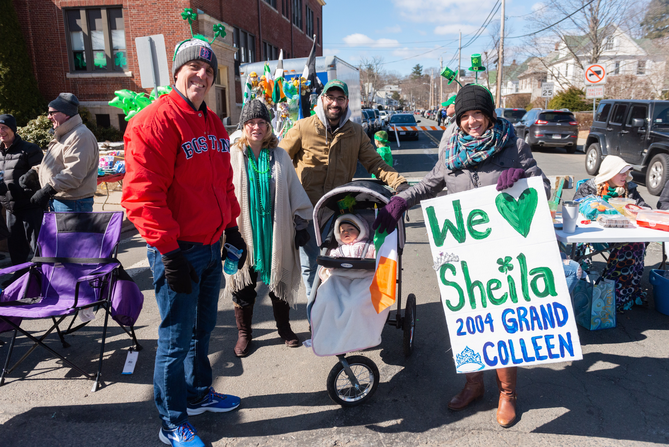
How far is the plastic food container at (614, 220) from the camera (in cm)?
391.0
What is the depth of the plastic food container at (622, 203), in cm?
423.4
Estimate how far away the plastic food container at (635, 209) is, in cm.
407.4
